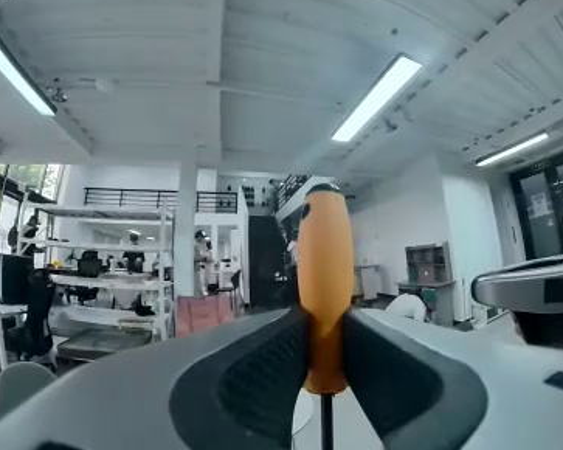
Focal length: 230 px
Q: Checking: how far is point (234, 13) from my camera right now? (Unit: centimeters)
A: 128.9 centimeters.
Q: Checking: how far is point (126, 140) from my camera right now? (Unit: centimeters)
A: 308.4 centimeters.
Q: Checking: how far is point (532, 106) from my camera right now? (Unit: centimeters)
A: 179.0 centimeters.
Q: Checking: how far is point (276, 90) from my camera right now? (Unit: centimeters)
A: 217.3 centimeters.
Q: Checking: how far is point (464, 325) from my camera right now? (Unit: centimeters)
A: 273.0 centimeters.
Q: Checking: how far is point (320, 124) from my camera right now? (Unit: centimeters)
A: 281.0 centimeters.
